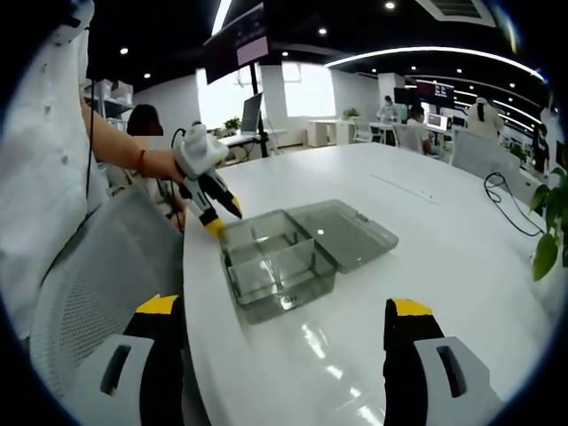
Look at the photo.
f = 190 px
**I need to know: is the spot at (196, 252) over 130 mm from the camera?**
Yes.

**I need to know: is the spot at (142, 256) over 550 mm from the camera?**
No.

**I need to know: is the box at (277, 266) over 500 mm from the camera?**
No.

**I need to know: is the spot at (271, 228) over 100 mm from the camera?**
Yes.

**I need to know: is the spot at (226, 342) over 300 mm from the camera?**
No.

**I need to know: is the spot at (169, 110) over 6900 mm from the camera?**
No.

